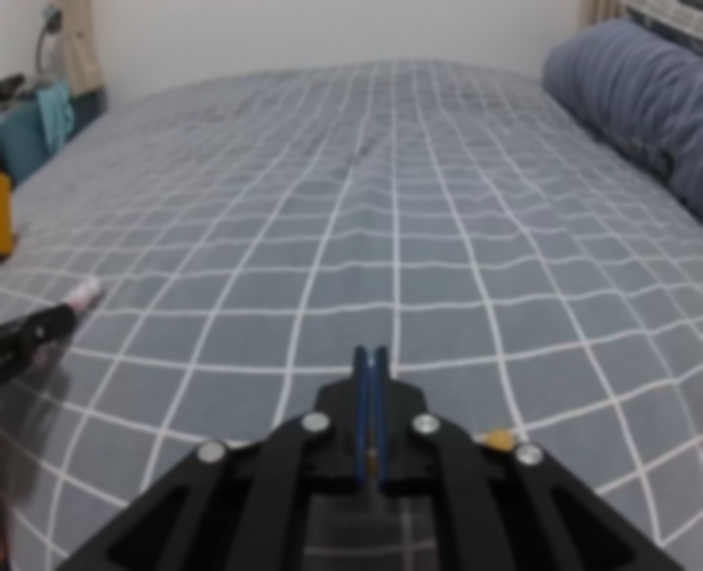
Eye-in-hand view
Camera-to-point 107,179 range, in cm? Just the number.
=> 42.5
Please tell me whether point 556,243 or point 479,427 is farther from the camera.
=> point 556,243
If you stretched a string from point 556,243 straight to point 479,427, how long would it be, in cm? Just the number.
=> 16.5
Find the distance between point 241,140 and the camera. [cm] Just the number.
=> 46.5
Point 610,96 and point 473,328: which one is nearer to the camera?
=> point 473,328
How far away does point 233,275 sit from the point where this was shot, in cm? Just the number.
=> 19.8
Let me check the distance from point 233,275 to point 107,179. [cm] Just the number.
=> 44.5
